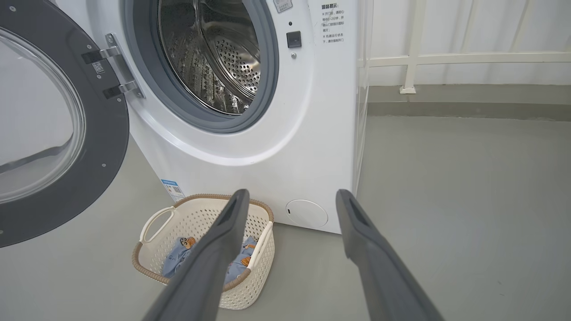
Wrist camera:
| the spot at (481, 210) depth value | 54.4 cm |
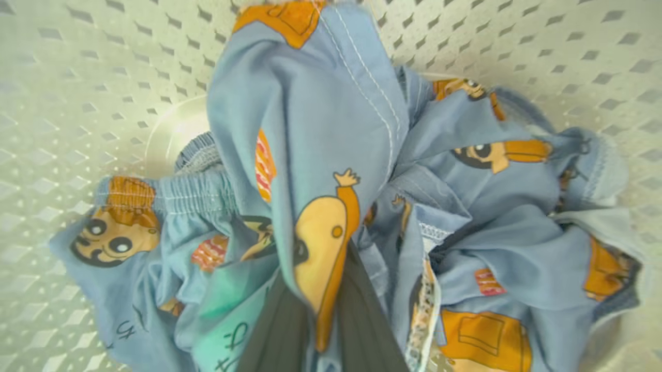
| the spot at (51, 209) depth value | 9.4 cm |
